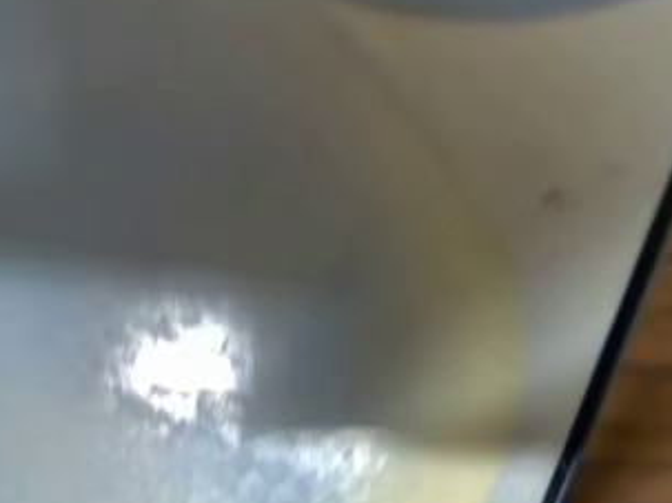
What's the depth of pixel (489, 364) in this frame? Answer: Roughly 7.9 centimeters.
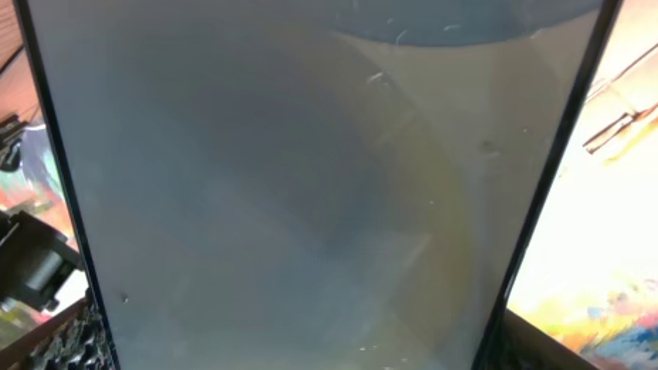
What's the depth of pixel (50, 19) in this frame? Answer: Roughly 5.9 centimeters.
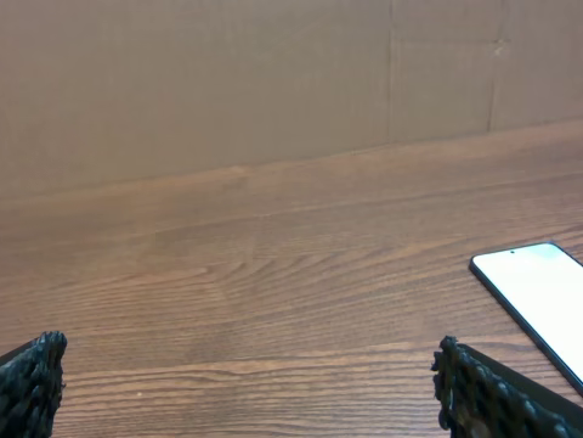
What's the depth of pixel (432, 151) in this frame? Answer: Roughly 56.3 centimeters.
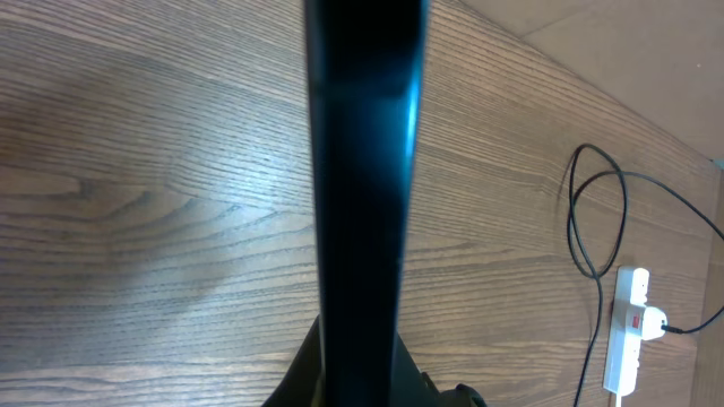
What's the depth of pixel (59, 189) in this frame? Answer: Roughly 23.0 centimeters.
